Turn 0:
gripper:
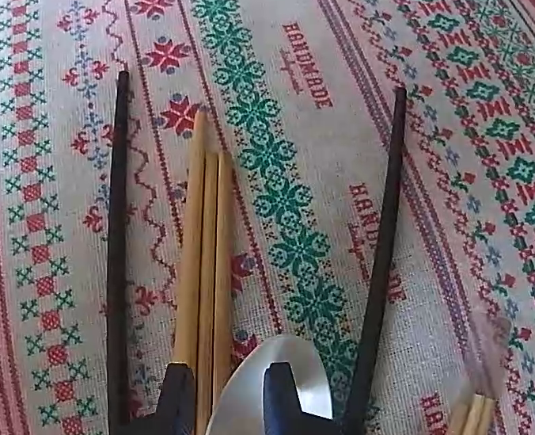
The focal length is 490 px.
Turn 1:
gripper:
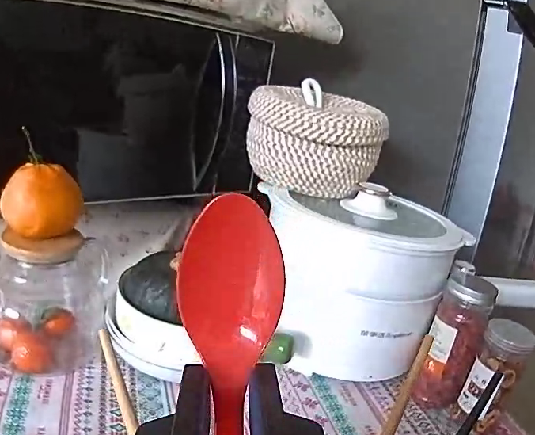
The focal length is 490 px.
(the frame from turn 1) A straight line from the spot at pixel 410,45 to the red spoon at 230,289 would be 75.8 cm long.
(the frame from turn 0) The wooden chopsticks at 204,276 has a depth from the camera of 14.4 cm.
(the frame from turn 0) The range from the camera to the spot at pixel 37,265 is 14.5 cm.
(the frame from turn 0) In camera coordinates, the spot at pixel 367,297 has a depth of 14.8 cm.
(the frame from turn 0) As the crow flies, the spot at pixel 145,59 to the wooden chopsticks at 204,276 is 8.9 cm.
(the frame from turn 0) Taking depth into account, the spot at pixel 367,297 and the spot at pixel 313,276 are 1.8 cm apart.
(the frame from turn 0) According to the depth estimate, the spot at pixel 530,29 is 19.6 cm from the camera.
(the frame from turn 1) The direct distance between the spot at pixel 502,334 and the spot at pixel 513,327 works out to 2.9 cm.
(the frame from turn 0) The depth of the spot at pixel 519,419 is 13.5 cm.
